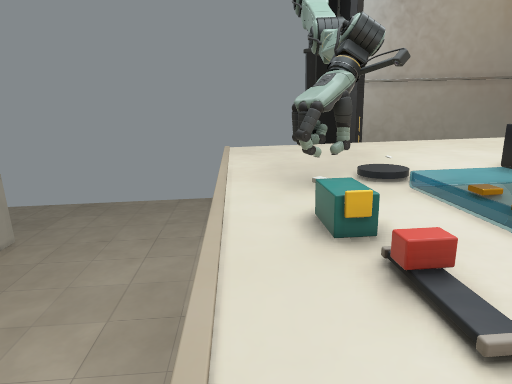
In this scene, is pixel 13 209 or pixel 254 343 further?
pixel 13 209

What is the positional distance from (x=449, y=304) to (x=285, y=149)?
3.217 ft

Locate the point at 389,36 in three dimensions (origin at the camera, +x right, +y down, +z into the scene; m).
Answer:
(0.687, -0.800, 1.712)

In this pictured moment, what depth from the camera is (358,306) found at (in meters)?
0.244

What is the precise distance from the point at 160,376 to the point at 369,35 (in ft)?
3.916

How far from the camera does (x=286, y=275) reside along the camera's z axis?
0.958 feet

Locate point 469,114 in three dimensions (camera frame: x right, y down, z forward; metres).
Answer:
(1.179, -0.428, 1.838)

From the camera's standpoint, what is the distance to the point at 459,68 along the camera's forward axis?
1774mm

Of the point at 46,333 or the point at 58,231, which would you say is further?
the point at 58,231

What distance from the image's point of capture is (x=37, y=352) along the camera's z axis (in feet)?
4.187

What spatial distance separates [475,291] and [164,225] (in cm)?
256.7

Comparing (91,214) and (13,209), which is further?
(13,209)

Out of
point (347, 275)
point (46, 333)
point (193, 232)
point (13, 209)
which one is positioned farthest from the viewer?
point (13, 209)

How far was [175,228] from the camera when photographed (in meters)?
2.580

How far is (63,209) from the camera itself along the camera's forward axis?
3.185m

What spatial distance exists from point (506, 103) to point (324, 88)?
5.897 ft

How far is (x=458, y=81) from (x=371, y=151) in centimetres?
112.8

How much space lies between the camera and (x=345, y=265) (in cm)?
30.7

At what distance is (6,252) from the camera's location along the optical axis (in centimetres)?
222.0

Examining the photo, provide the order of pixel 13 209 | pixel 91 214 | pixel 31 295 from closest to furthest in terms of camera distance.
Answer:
1. pixel 31 295
2. pixel 91 214
3. pixel 13 209

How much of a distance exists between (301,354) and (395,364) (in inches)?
2.08

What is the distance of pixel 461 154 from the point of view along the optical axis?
94.4cm

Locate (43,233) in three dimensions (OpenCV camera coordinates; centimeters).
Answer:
(-163.2, 31.9, 255.6)
